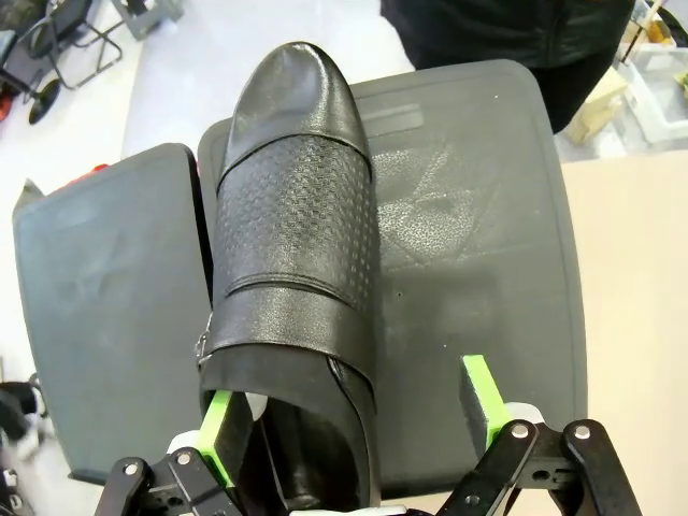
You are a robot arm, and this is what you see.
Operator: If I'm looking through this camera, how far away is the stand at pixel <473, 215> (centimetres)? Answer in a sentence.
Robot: The stand at pixel <473, 215> is at a depth of 21 cm.
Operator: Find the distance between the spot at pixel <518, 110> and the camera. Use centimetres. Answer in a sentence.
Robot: The distance between the lens and the spot at pixel <518, 110> is 20 cm.
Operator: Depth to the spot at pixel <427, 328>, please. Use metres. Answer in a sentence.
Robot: The distance from the camera to the spot at pixel <427, 328> is 0.22 m.
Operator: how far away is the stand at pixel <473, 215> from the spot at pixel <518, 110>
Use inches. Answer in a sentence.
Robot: Measured in 3D, the distance from the spot at pixel <518, 110> to the stand at pixel <473, 215> is 3 in.
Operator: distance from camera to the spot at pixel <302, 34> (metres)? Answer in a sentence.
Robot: The z-distance from the camera to the spot at pixel <302, 34> is 1.53 m.
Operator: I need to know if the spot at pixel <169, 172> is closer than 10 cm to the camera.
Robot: no
